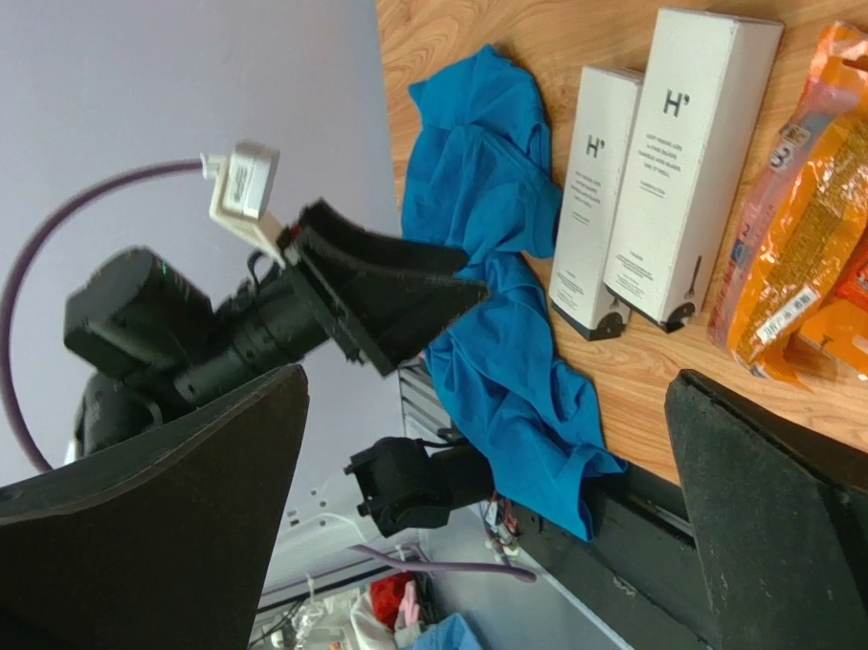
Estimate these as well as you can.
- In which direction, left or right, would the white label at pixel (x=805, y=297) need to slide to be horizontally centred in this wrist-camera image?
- Left
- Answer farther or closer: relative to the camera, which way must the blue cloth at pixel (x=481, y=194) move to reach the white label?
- Closer
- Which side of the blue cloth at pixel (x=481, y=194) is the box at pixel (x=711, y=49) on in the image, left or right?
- Right
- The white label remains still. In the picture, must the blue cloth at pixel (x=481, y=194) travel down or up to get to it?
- Down
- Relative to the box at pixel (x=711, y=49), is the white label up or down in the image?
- Down
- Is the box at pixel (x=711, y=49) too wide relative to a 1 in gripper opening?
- Yes
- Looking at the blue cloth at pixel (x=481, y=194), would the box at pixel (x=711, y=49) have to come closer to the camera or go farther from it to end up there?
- Farther
